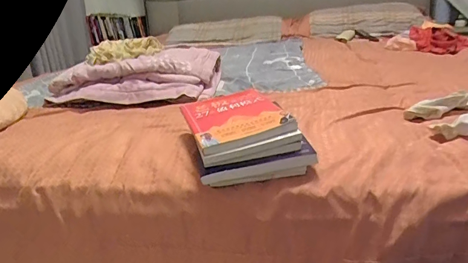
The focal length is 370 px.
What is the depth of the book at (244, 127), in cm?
61.6
